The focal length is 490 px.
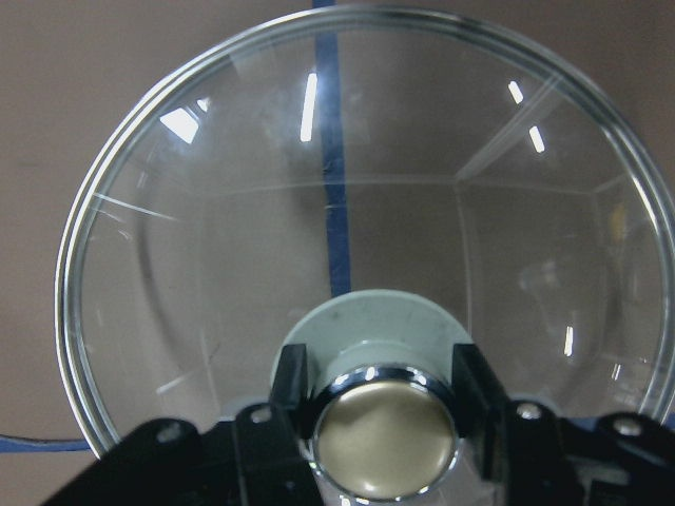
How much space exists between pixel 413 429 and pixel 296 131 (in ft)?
0.491

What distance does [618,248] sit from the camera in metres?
0.239

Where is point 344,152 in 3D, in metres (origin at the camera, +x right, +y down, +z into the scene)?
(-0.001, -0.047, 0.233)

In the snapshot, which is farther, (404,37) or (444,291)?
(444,291)

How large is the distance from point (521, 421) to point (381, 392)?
0.037 m

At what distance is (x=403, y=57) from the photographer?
0.222 metres

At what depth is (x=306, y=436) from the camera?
10.2 centimetres

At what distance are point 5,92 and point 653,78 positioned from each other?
294mm

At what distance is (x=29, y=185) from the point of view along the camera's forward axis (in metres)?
0.235

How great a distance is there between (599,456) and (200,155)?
20.0 cm

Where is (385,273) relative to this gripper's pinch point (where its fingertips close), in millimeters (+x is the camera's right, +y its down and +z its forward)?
(8, -28, 84)

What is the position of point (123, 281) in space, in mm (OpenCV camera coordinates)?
(-111, 15, 246)

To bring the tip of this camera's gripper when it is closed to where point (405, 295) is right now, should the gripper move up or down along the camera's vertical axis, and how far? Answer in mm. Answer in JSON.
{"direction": "up", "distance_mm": 25}

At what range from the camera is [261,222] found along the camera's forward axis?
0.784ft

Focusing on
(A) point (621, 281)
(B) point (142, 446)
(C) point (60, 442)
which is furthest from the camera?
(C) point (60, 442)

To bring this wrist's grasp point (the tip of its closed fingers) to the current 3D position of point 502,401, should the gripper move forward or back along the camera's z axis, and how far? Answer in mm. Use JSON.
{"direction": "back", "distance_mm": 45}

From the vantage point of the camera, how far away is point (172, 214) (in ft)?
0.783

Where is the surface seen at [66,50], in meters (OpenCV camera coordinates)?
(-0.126, -0.091, 0.221)

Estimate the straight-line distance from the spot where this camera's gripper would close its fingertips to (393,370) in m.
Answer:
0.029

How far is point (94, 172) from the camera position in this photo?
17.8 cm

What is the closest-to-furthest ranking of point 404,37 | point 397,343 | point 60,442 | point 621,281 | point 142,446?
point 142,446
point 397,343
point 404,37
point 621,281
point 60,442

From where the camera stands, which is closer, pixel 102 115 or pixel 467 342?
pixel 467 342

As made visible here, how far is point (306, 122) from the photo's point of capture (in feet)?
0.753

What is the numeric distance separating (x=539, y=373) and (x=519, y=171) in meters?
0.103

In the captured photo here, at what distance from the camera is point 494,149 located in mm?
232

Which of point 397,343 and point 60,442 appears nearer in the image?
point 397,343

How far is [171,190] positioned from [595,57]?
8.01 inches
